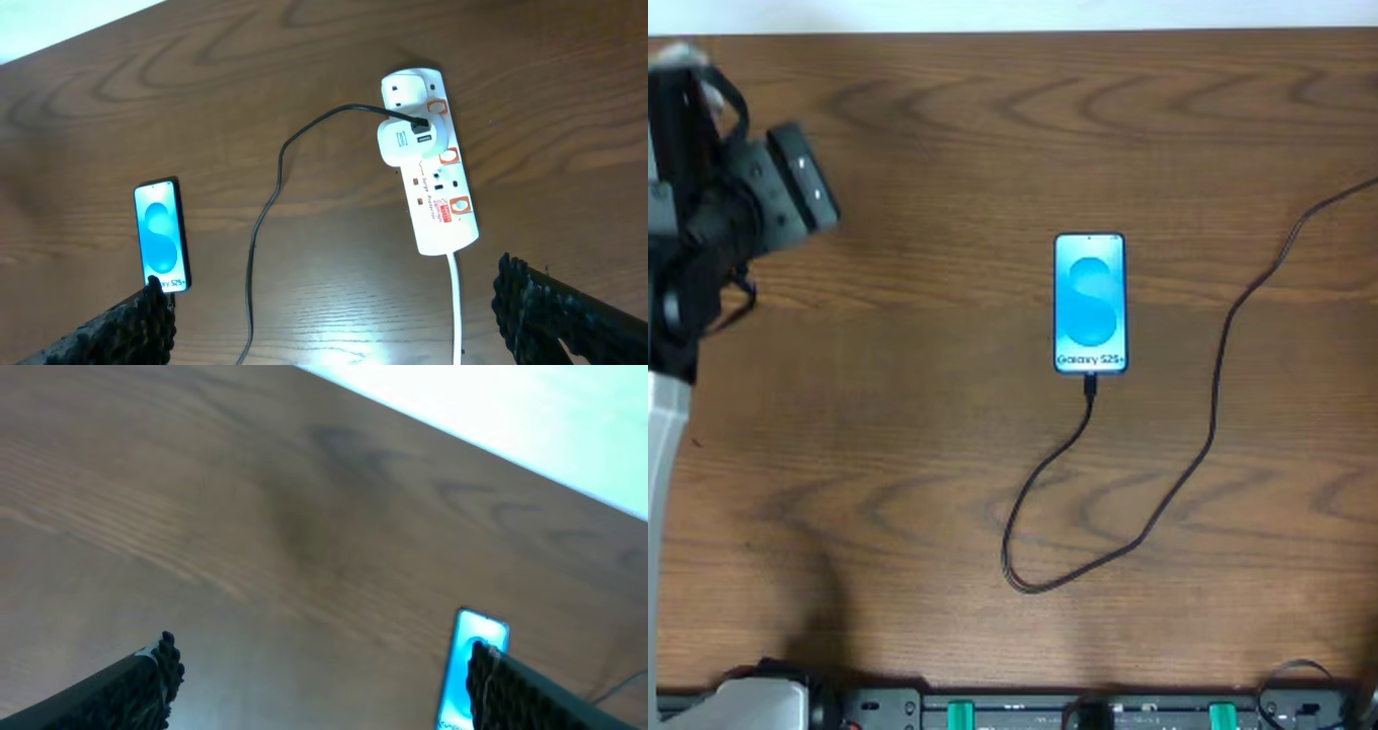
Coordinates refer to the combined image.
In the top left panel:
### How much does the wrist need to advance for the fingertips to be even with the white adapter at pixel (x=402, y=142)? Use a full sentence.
To be level with the white adapter at pixel (x=402, y=142), the gripper must still advance 0.249 meters.

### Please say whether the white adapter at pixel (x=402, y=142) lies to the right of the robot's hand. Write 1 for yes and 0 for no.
1

